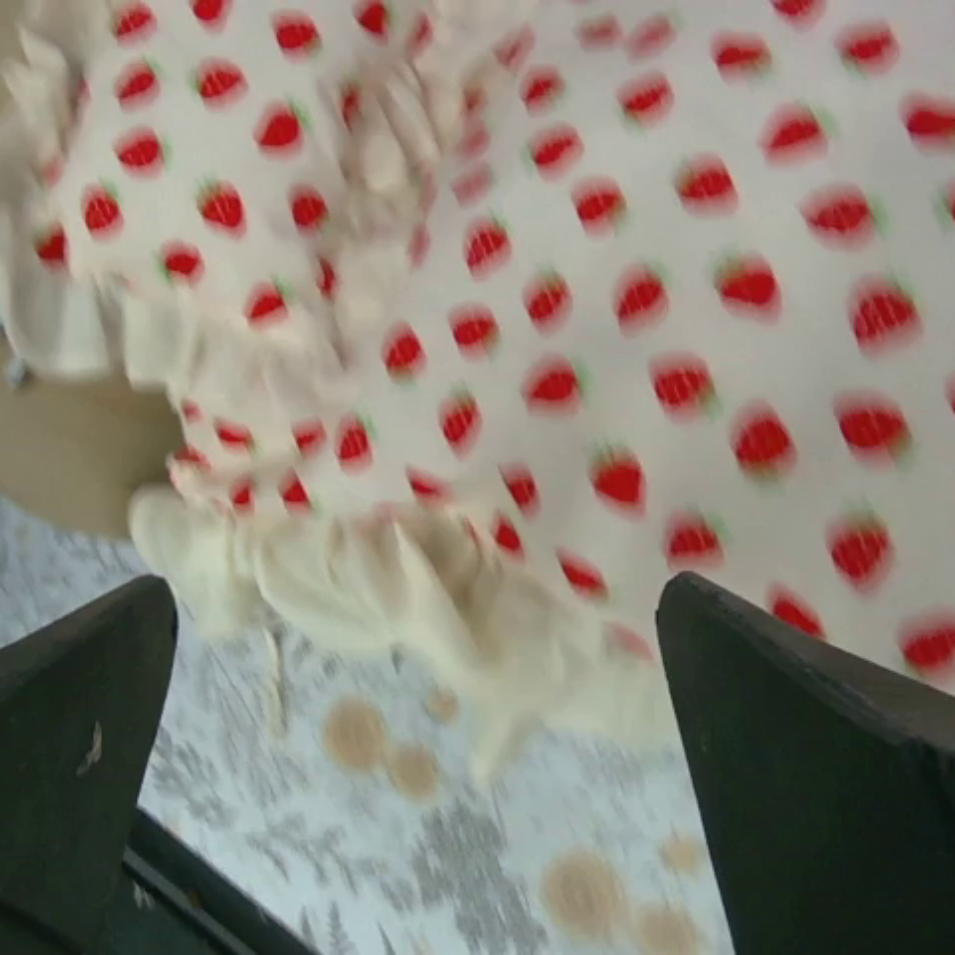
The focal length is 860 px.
How much left-right adjustment before the fingers are lined up with the cream strawberry-print ruffled blanket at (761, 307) (centimetres)? Number only. Count left as positive.

-9.6

How much approach distance remains between the fingertips and the cream strawberry-print ruffled blanket (centimetres)? Number only.

11.1

